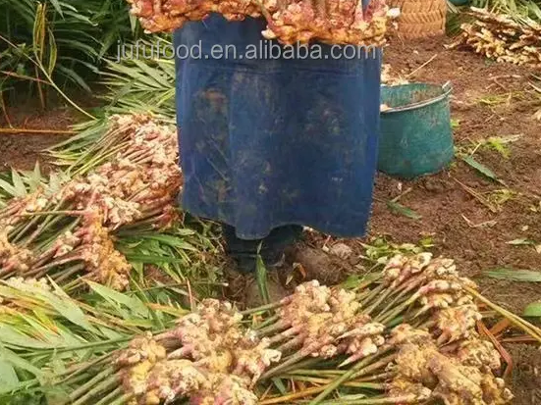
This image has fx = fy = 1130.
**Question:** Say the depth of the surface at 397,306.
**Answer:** From where the picture was taken, the surface at 397,306 is about 285 centimeters away.

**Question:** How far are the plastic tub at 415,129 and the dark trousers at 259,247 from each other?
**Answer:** From the plastic tub at 415,129 to the dark trousers at 259,247 it is 94 centimeters.

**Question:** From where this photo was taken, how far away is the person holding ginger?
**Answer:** Relative to the camera, the person holding ginger sits at a depth of 304 centimeters.

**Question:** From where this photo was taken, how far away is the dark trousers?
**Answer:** Relative to the camera, the dark trousers sits at a depth of 324 centimeters.

